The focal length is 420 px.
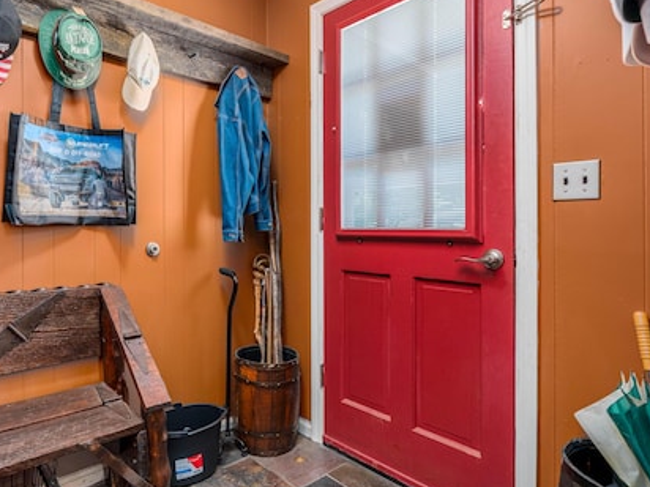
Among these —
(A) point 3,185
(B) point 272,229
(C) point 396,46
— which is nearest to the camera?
(A) point 3,185

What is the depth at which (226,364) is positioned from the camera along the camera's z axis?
2.23 m

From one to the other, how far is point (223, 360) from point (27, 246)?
3.69 ft

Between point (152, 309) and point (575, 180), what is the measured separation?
5.91 ft

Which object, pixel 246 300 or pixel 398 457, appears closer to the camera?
pixel 398 457

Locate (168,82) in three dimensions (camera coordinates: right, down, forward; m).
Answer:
(-0.77, -0.78, 1.97)

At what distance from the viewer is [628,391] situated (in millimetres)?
1243

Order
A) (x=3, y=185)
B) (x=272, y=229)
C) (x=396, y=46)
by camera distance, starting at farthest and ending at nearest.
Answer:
(x=272, y=229), (x=396, y=46), (x=3, y=185)

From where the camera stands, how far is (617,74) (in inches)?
53.3

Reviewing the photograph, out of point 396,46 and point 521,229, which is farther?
point 396,46

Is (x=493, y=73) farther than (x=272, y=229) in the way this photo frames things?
No

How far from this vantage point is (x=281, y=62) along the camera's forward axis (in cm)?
230

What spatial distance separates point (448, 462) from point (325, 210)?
124 cm

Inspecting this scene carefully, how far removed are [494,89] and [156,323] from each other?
1.77m

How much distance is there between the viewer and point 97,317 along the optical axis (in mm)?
1702

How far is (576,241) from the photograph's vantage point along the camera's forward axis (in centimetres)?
145

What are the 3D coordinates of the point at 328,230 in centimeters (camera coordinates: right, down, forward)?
(1, -7, 216)

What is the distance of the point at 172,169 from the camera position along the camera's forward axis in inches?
79.0

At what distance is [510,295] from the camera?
1.59 metres

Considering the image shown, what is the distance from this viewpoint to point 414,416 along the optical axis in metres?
1.87

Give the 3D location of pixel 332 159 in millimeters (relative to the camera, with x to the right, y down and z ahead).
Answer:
(28, -424, 2127)

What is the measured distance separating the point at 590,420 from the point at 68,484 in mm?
1925

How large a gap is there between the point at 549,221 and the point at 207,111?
1.64m
